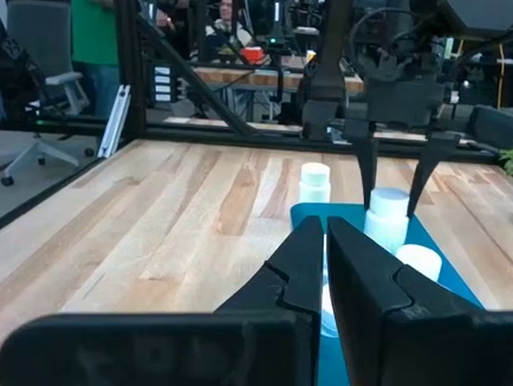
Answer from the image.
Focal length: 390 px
If the gripper were to line up with the round cap at (388, 204), would it shift left or right?
Answer: right
depth of the round cap at (388, 204)
Give it in millimetres. Number only.
Answer: 347
